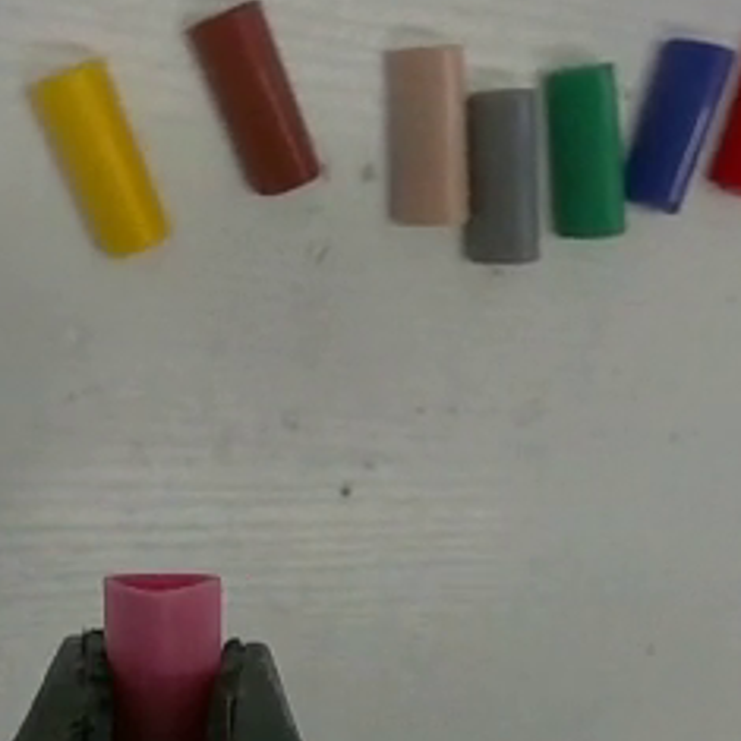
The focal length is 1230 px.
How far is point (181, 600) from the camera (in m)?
0.127
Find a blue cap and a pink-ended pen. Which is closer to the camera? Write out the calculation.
Blue cap: pixel (692, 74), depth ≈ 22.1 cm
Pink-ended pen: pixel (165, 619), depth ≈ 12.7 cm
Comparison: 12.7 < 22.1
Closer: pink-ended pen
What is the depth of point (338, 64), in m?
0.211
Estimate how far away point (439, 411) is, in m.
0.233
